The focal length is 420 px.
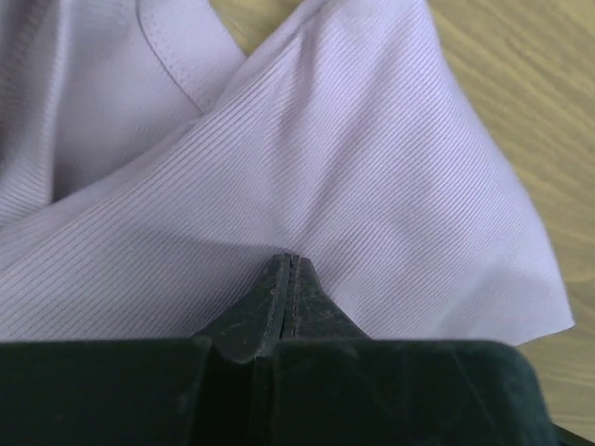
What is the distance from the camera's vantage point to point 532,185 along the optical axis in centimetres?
21.5

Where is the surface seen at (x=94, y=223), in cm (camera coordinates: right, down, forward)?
(-5.7, 0.0, 11.8)

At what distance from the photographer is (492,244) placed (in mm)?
169

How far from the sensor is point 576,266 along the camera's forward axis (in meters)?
0.245

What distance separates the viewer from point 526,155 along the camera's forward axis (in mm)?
208

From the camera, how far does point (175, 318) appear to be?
0.136 meters

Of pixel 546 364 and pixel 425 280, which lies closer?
pixel 425 280

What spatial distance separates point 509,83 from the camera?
0.634 feet

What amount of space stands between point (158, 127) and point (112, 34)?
0.095ft

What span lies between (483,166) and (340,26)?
7.7 centimetres

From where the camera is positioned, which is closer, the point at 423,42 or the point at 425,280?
the point at 423,42

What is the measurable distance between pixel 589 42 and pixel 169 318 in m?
0.241

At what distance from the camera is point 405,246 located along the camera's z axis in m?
0.160

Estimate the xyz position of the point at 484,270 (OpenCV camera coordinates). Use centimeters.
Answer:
(7.9, 2.0, 17.2)

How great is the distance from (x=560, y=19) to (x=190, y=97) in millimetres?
184

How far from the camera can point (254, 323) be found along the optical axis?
0.282ft

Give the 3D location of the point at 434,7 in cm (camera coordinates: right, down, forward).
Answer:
(5.6, -8.9, 16.8)

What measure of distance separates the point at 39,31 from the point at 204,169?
0.057 m

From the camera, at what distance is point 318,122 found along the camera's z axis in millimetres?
141

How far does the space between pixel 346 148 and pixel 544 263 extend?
0.361 feet

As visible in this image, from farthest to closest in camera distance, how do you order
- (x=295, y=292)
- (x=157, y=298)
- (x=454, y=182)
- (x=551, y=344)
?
(x=551, y=344) > (x=454, y=182) > (x=157, y=298) > (x=295, y=292)

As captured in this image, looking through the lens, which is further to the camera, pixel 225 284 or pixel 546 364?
pixel 546 364

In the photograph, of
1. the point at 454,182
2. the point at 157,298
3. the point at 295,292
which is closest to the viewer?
the point at 295,292
